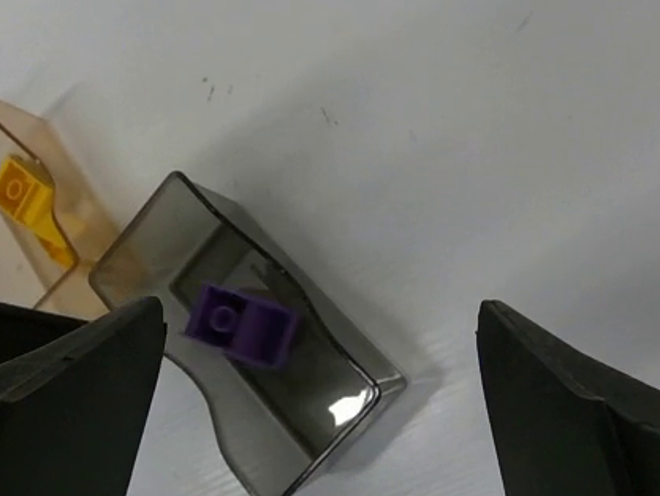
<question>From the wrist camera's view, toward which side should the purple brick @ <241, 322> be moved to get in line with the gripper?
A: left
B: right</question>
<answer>B</answer>
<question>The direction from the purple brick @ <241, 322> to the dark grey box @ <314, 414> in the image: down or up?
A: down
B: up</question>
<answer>A</answer>
